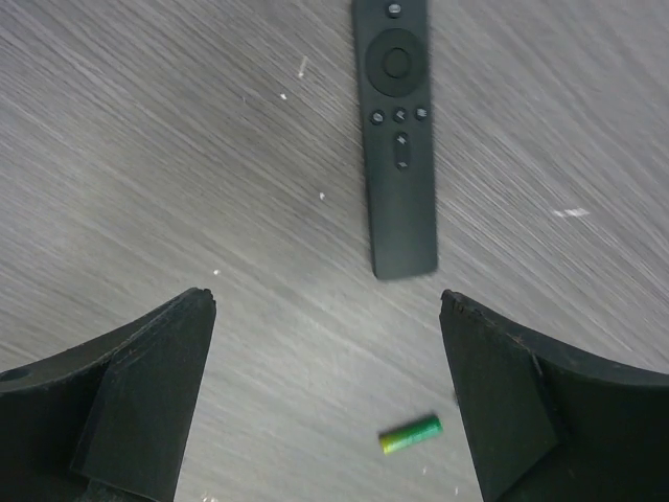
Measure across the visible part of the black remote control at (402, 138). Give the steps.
Actual size ≈ 3.7 cm
Opposite edges: (363, 140), (432, 137)
Size in the image = √((432 − 363)² + (140 − 137)²) = 69 px
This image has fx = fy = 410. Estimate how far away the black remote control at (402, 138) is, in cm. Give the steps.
Distance = focal length × actual size / size in the image = 410 × 3.7 / 69 = 22.0 cm
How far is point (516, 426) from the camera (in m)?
0.091
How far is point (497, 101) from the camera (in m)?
0.232
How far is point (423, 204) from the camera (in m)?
0.226
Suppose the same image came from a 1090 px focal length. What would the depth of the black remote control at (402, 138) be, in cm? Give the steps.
Distance = focal length × actual size / size in the image = 1090 × 3.7 / 69 = 58.4 cm
